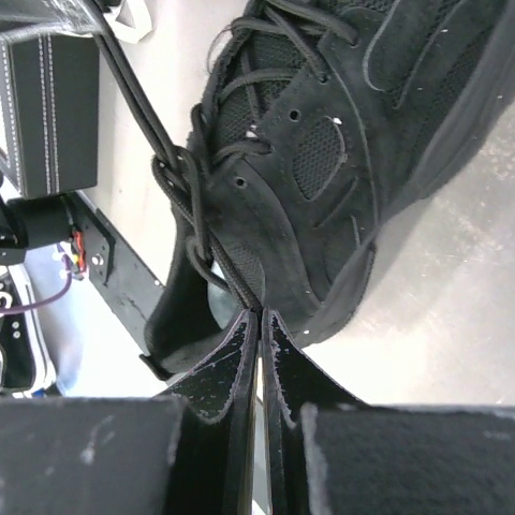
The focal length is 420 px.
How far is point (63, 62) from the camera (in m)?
0.362
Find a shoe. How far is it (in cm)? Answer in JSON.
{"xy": [343, 107], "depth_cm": 14.7}
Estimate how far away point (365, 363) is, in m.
0.273
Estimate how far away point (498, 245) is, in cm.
19.5
